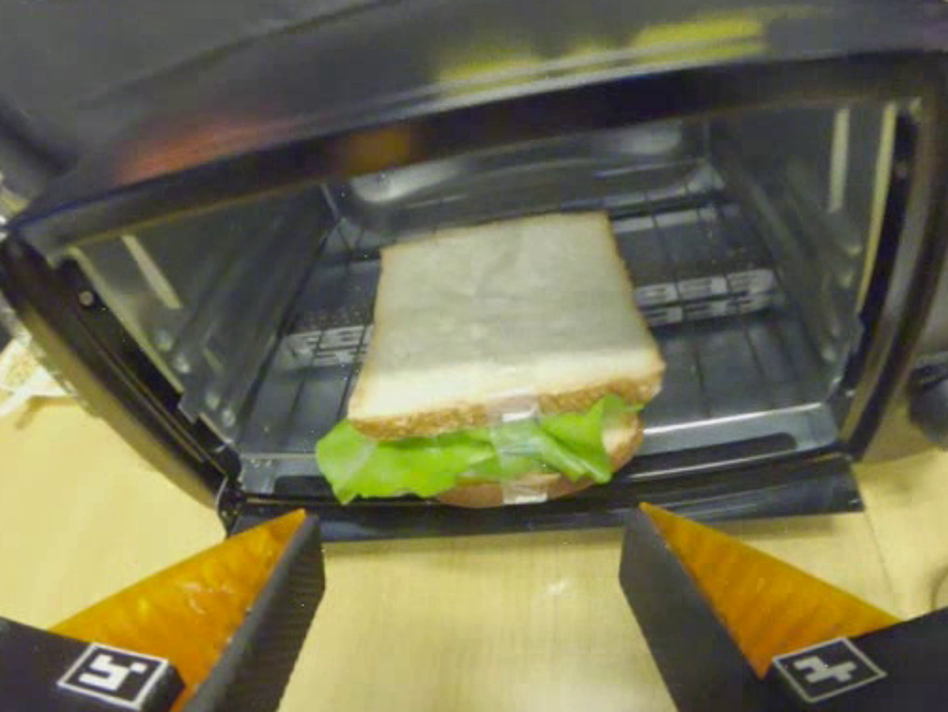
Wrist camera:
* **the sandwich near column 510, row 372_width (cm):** 11
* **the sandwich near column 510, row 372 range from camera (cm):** 21
